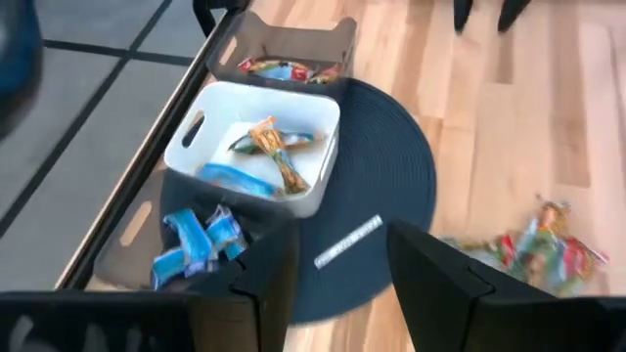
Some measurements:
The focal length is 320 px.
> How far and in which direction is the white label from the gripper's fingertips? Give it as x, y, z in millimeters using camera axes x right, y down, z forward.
[53, 43, 280]
